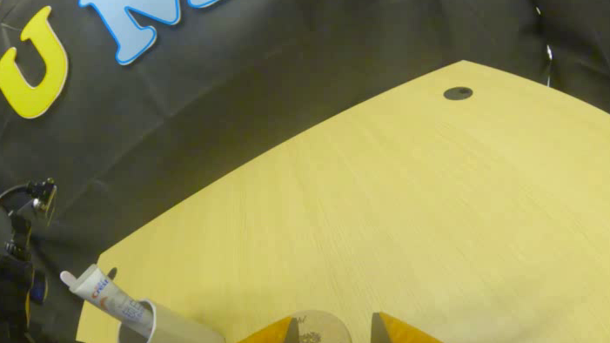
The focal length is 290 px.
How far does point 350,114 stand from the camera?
56.4 centimetres

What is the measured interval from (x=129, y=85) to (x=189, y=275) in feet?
1.557

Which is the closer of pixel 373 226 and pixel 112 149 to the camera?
pixel 373 226

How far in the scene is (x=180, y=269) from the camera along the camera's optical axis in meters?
0.392

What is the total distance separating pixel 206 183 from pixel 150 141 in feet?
0.592

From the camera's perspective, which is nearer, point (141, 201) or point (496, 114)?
point (496, 114)

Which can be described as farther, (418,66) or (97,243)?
(97,243)

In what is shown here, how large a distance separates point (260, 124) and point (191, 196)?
0.871 ft

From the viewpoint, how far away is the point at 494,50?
1.624 ft

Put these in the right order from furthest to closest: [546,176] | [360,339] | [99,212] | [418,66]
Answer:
[99,212], [418,66], [546,176], [360,339]

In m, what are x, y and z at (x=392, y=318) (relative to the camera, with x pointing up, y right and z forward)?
(-0.087, 0.046, 0.124)

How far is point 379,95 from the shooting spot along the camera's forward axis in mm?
579

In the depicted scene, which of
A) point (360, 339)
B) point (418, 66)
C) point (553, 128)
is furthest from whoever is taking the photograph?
point (418, 66)

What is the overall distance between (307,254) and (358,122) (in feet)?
1.039

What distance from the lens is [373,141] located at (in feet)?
1.415

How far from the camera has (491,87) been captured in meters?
0.401

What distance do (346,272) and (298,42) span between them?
0.480 m

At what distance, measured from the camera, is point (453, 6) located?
46.1cm

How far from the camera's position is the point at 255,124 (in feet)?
1.945

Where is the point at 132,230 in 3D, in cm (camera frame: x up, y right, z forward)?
(-17.9, -51.0, 69.4)

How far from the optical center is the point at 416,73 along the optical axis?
563 millimetres

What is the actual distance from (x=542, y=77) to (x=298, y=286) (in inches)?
30.39

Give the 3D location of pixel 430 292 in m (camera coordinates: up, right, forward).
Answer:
(-0.110, 0.102, 0.193)
